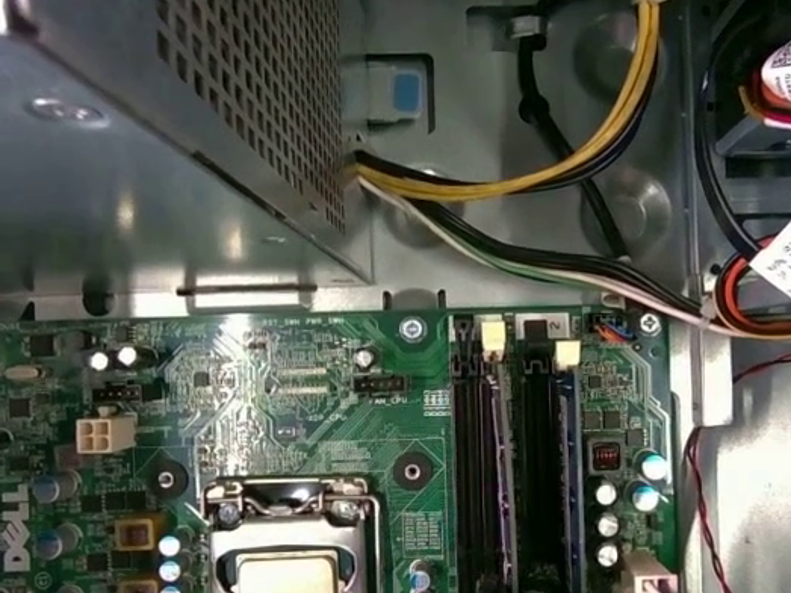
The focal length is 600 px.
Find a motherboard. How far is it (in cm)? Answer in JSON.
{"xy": [247, 496], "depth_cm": 17.9}
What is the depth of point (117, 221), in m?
0.098
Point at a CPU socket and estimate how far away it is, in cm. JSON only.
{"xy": [294, 542], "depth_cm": 17.8}
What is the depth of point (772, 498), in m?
0.201
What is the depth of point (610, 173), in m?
0.196
